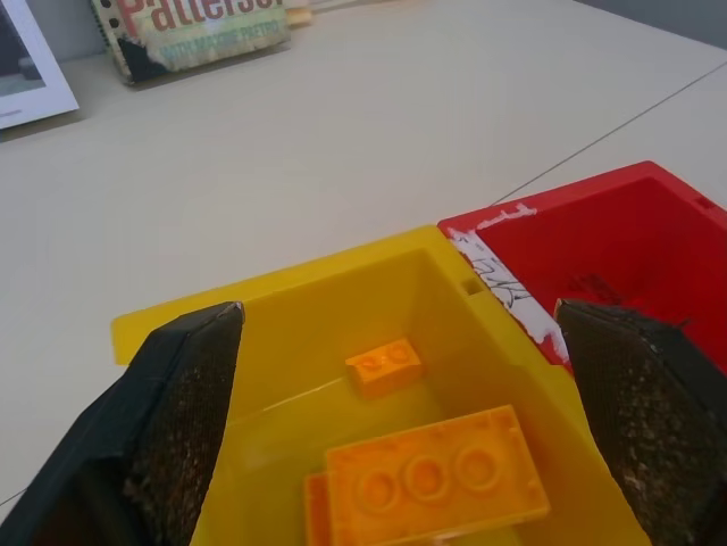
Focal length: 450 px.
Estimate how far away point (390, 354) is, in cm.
20.3
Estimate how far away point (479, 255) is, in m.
0.172
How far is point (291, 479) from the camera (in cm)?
18.3
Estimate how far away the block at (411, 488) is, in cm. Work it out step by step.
Physical size ≈ 6.4 cm
Endpoints: (330, 509), (531, 459)
Apparent size = √((531 - 330)² + (509 - 459)²) = 207 px
Depth = focal length · physical size / apparent size = 450 · 6.4 / 207 = 13.9 cm
